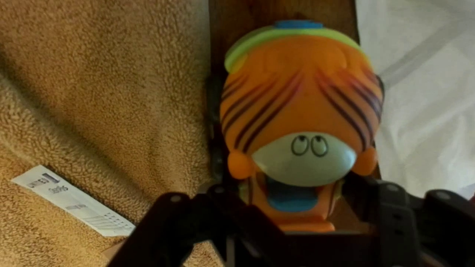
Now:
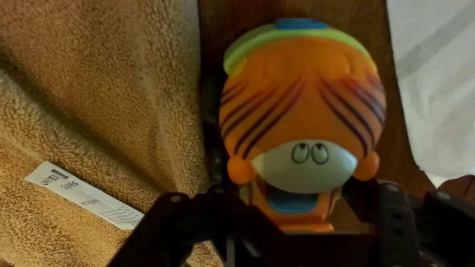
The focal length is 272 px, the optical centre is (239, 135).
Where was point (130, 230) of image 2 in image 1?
[112, 237]
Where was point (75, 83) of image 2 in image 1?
[79, 86]
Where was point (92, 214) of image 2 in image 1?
[76, 218]
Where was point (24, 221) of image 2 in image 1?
[4, 221]
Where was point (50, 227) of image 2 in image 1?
[30, 229]
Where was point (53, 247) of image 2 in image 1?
[30, 248]
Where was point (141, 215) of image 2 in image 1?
[127, 222]
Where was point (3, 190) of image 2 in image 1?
out of view
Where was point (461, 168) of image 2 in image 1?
hidden
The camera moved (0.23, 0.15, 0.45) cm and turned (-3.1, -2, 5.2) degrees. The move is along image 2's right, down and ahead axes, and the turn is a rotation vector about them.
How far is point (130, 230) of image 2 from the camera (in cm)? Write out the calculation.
Match in image 1: (112, 237)
Lens distortion: small
Corrected for the turn = (112, 237) rotated by (3.1, 2, -5.2) degrees = (134, 229)
Disparity in x = 134 - 130 = 4 px, too small to triangulate
Depth ≈ 22.1 cm
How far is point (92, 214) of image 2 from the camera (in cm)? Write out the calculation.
Match in image 1: (76, 218)
Lens distortion: small
Corrected for the turn = (76, 218) rotated by (3.1, 2, -5.2) degrees = (98, 214)
Disparity in x = 98 - 92 = 6 px, too small to triangulate
Depth ≈ 20.8 cm
